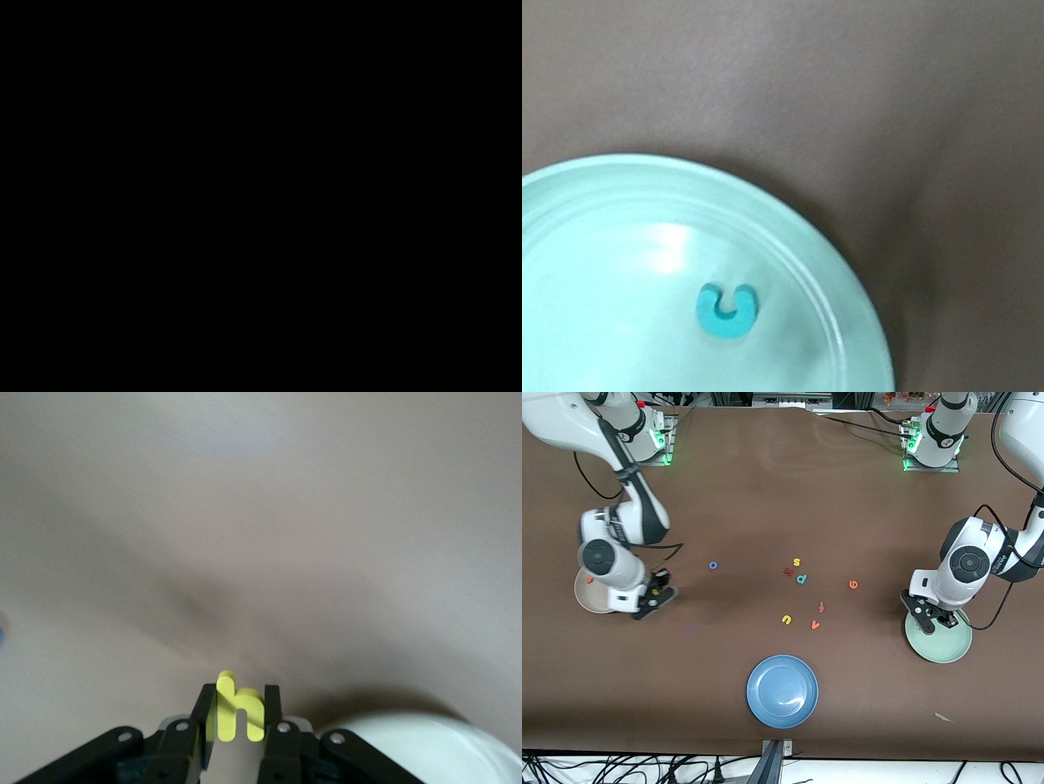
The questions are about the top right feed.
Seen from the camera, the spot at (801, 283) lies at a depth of 8.4in.
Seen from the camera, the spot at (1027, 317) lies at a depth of 8.6in.
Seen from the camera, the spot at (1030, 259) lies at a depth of 8.5in.
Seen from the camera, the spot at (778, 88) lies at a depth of 8.3in.
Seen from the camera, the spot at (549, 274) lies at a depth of 8.7in.
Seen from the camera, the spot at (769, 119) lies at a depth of 8.4in.
